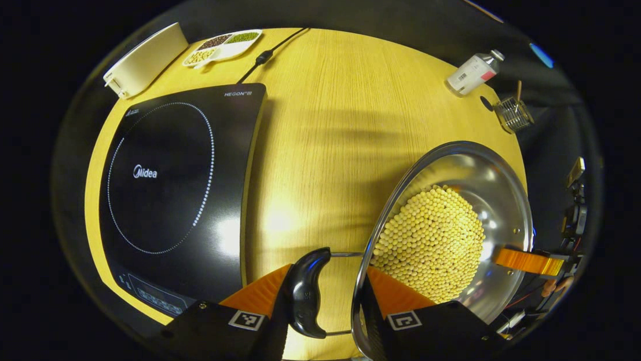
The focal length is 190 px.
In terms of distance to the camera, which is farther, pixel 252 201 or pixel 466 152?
pixel 252 201

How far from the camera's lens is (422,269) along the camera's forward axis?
17.0 cm

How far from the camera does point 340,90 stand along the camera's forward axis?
245mm

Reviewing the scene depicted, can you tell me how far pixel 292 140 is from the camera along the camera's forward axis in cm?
22.1

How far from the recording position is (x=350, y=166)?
21.8 centimetres

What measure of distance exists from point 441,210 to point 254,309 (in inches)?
8.69

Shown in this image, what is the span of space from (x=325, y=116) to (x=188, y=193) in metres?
0.194

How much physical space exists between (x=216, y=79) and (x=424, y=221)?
402mm

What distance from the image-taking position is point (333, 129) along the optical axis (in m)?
0.228

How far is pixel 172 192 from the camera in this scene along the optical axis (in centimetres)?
15.1

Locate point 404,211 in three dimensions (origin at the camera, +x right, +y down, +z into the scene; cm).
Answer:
(9.1, 3.7, 18.3)

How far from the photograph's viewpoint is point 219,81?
0.786 ft

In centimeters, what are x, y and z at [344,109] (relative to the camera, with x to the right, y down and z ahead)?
(3.2, -11.2, 23.8)

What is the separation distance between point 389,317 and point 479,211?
244 mm

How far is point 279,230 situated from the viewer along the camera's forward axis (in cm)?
19.4

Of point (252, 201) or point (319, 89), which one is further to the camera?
point (319, 89)

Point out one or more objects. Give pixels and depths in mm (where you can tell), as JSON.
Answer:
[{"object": "wire holder", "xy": [513, 113]}, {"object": "small bottle", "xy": [472, 73]}, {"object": "black induction cooktop", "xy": [176, 182], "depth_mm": 154}, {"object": "yellow wooden tabletop", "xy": [327, 124], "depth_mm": 229}, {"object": "white toaster", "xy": [142, 59]}]

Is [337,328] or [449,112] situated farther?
[449,112]
